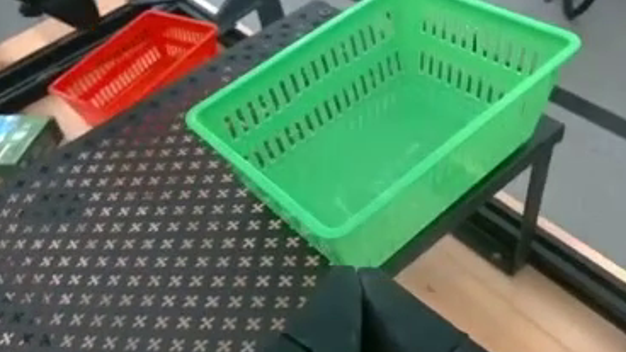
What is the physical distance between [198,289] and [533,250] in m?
0.24

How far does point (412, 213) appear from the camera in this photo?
0.795ft

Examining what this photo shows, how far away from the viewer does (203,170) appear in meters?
0.32

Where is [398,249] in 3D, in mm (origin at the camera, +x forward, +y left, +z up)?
(258, -40, -35)

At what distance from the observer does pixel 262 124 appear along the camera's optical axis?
0.29 metres

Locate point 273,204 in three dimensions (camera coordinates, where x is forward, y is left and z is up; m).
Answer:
(0.243, 0.018, -0.013)

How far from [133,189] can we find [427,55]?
0.19 meters

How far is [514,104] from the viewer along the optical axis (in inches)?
9.43

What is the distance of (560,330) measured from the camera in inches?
14.04

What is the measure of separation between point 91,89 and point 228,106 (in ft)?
1.29

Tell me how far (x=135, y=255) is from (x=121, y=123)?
0.375ft

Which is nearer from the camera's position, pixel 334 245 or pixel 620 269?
pixel 334 245

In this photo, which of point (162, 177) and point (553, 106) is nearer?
point (162, 177)

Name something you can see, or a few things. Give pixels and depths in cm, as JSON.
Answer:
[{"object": "green basket", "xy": [386, 123], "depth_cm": 31.5}]

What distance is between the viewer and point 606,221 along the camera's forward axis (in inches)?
54.02

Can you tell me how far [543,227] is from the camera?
0.39m

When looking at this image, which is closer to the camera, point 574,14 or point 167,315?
point 167,315

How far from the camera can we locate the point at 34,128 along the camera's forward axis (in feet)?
1.87
